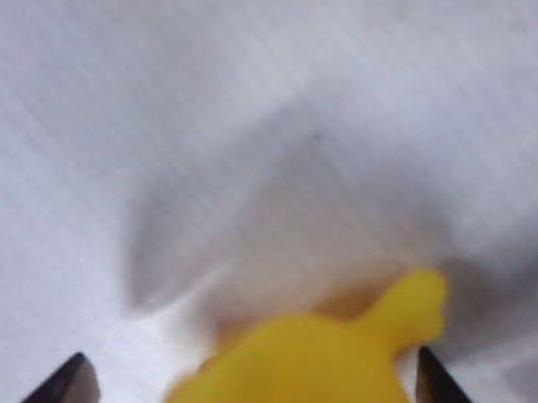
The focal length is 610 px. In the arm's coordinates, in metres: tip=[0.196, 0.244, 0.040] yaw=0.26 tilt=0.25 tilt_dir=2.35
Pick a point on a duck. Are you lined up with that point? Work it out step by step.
Duck: pixel (301, 386)
Where the gripper would land: (258, 358)
Gap right in the picture ≈ 0.009 m
Gap up in the picture ≈ 0.005 m, after correcting for the viewing angle (in raw pixels, the point is below the landing spot)
Picture right, in the arm's axes = (cos(yaw), sin(yaw)) = (cos(0.26), sin(0.26)) = (0.966, 0.257)
Picture up, in the arm's axes = (-sin(yaw), cos(yaw)) = (-0.257, 0.966)
Move = gap right × picture right + gap up × picture up = 0.009 × (0.966, 0.257) + 0.005 × (-0.257, 0.966) = (0.007, 0.007) m
Goal = tip + move = (0.196, 0.244) + (0.007, 0.007) = (0.203, 0.251) m
Distance to move = √(0.007² + 0.007²) = 0.010 m
Lined up (within 0.02 m)? 0.010 < 0.02, so yes
